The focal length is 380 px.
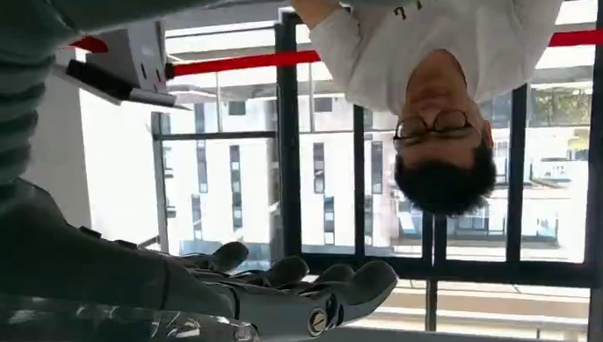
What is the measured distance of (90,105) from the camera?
2.885 meters

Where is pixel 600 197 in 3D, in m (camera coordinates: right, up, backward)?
(2.279, -0.202, -2.960)

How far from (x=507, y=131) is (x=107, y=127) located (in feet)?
10.721

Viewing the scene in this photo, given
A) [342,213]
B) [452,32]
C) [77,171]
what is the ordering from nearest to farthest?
1. [452,32]
2. [77,171]
3. [342,213]

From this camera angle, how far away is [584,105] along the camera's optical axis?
3.043 meters

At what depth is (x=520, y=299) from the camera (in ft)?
10.743

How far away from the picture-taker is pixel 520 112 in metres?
3.095

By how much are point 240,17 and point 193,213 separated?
1981 mm

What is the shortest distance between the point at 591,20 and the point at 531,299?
2.282 m

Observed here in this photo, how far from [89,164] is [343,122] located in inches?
85.70

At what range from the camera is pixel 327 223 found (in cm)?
361.6

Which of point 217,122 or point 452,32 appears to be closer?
point 452,32

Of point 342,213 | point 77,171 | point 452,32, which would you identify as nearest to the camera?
point 452,32

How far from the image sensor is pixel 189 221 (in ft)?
12.971

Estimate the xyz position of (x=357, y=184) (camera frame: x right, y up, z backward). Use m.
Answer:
(0.512, -0.123, -3.544)

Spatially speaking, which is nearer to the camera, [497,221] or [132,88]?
[132,88]

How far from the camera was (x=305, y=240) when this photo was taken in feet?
11.993

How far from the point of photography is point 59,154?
2.784m

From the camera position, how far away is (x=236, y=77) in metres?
3.767

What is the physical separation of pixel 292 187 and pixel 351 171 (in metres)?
0.569

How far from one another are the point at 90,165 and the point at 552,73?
3.692m

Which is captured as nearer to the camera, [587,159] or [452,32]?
[452,32]

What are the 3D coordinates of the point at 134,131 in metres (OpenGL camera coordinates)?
(-1.556, 0.368, -3.471)
